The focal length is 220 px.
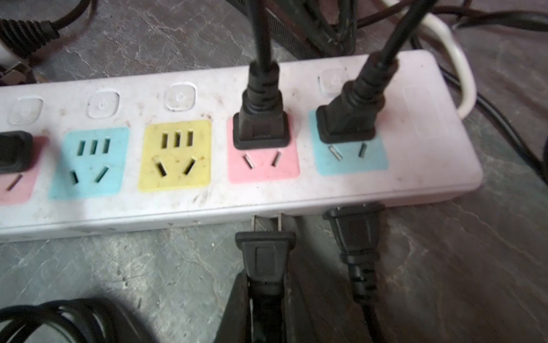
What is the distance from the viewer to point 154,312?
0.112 meters

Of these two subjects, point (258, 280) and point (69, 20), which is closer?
point (258, 280)

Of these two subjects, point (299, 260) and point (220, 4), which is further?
point (220, 4)

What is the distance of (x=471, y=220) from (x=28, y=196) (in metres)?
0.226

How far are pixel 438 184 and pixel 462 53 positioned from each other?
3.72 inches

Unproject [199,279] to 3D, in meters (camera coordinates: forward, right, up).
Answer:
(0.116, -0.040, -0.053)

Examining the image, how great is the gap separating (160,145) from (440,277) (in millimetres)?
156

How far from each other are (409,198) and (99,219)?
14.4 centimetres

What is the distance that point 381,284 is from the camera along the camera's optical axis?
0.116 metres

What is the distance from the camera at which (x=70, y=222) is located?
0.096 metres

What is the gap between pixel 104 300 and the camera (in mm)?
113

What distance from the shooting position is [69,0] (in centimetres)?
18.4

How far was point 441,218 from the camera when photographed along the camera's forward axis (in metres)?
0.125

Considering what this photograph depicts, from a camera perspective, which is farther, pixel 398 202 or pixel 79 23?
pixel 79 23

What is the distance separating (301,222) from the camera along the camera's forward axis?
0.411ft

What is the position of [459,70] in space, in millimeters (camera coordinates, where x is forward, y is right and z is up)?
(140, 119, 61)

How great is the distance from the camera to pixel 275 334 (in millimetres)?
65
